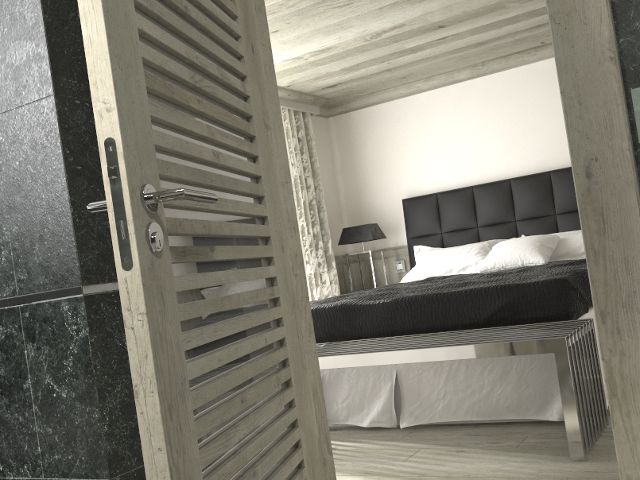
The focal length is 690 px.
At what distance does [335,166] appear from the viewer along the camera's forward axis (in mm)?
7830

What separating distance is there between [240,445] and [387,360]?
1775mm

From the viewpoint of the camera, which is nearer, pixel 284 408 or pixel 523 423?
pixel 284 408

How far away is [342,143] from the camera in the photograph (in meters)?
7.76

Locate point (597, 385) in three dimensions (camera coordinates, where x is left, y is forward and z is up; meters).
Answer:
(-1.41, 3.40, -0.74)

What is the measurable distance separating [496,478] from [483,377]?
3.05 ft

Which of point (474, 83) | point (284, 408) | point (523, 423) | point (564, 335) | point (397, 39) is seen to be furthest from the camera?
point (474, 83)

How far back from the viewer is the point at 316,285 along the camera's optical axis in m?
7.02

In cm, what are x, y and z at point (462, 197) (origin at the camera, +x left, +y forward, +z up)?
(-143, 686, 43)

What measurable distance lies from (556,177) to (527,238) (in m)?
0.91

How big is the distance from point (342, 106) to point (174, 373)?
6386 millimetres

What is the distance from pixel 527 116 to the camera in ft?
21.6

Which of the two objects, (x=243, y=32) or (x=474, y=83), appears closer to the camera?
(x=243, y=32)

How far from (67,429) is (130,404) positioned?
0.19m

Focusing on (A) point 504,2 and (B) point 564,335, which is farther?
(A) point 504,2

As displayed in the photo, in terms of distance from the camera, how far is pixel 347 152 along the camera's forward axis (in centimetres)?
773

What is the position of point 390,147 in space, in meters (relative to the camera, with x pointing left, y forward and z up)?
(-0.76, 7.43, 0.99)

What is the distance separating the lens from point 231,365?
73.3 inches

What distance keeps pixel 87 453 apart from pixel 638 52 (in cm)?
183

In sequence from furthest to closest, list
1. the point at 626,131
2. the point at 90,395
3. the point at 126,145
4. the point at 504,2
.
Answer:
1. the point at 504,2
2. the point at 90,395
3. the point at 626,131
4. the point at 126,145

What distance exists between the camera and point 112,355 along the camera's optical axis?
211 centimetres

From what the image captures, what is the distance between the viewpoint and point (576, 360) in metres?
3.12

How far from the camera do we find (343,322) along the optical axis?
4.42 metres
